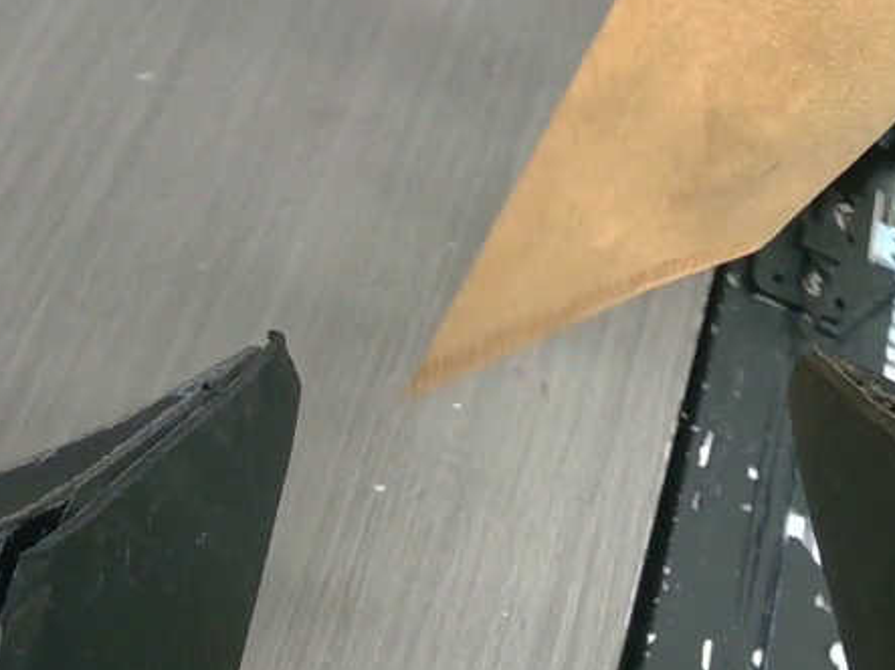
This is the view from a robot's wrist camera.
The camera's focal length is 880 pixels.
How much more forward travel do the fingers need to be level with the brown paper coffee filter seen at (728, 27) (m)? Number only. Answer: 0.010
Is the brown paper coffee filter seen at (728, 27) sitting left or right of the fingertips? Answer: right
